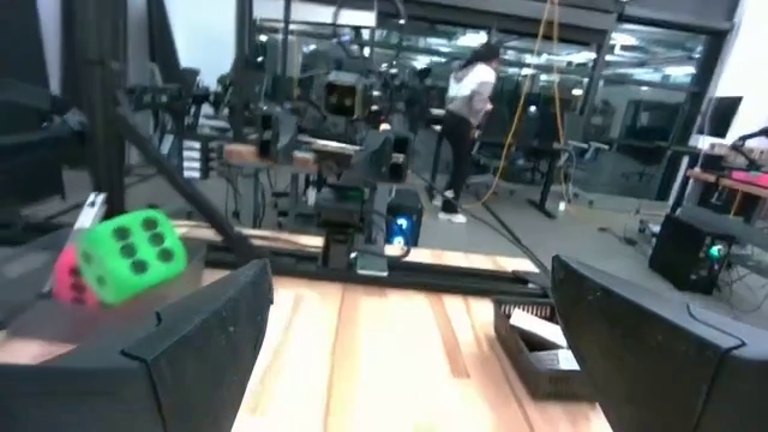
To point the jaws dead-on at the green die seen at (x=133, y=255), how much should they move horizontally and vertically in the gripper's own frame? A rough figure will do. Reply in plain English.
To center the green die seen at (x=133, y=255) on the tool axis, the gripper moves 26 cm left and 12 cm down.
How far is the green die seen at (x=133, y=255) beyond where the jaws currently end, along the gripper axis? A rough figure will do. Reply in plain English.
The green die seen at (x=133, y=255) lies ahead of the gripper tips, along the gripper axis, by 26 cm.
